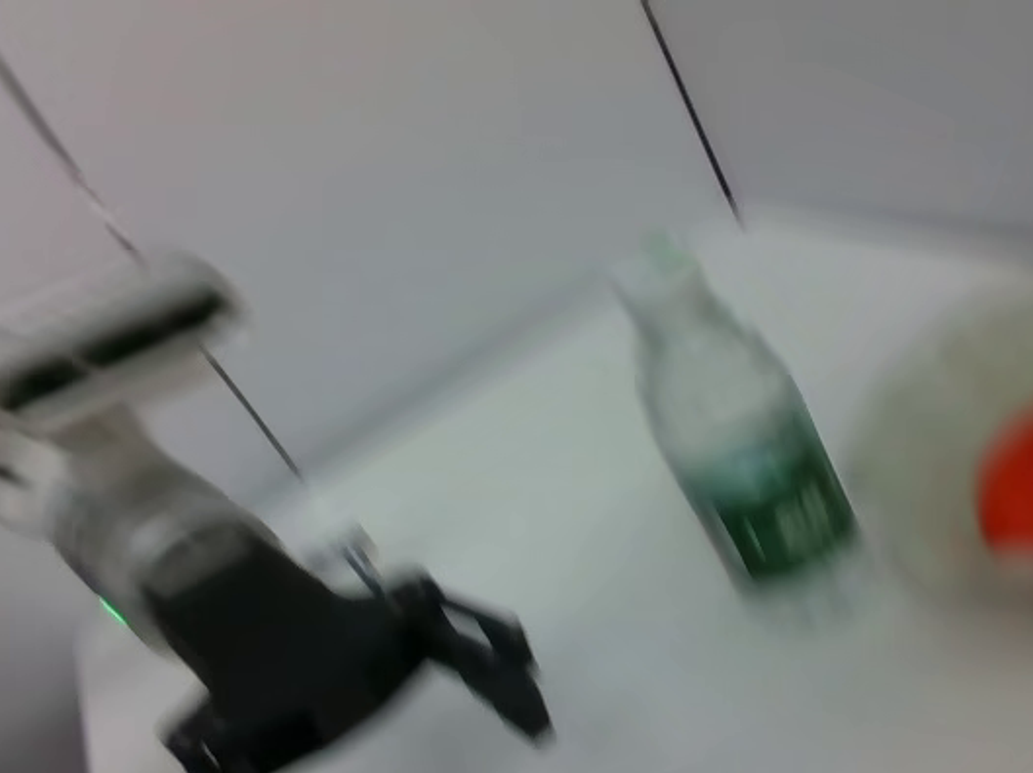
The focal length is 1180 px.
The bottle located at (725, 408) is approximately 5.7 centimetres in width.
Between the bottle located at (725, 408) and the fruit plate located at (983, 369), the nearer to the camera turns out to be the bottle.
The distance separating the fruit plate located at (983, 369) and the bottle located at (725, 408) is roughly 14.2 centimetres.
